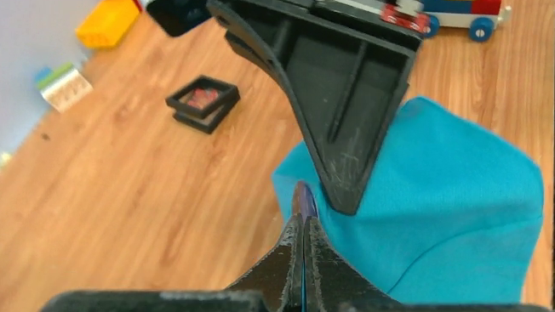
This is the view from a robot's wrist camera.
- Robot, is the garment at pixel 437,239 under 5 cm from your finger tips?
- no
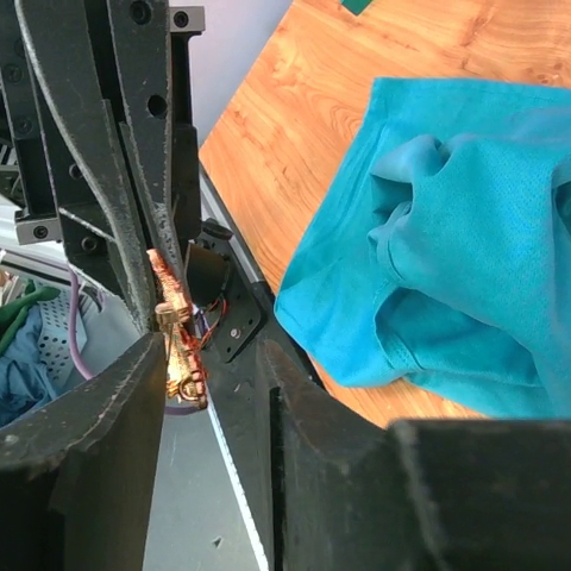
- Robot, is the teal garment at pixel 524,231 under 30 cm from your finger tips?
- yes
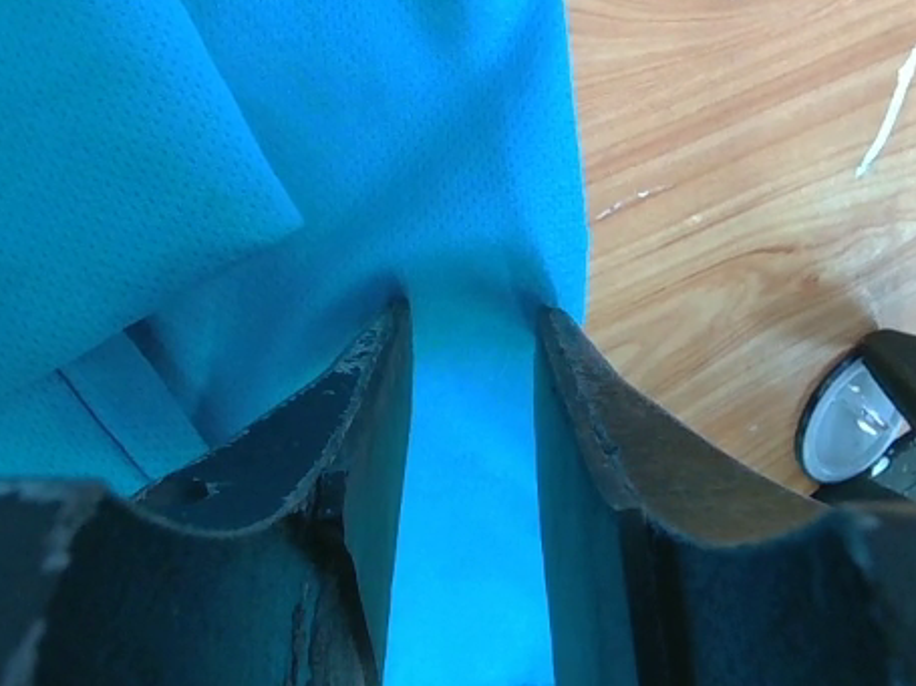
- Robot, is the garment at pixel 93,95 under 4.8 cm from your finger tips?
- no
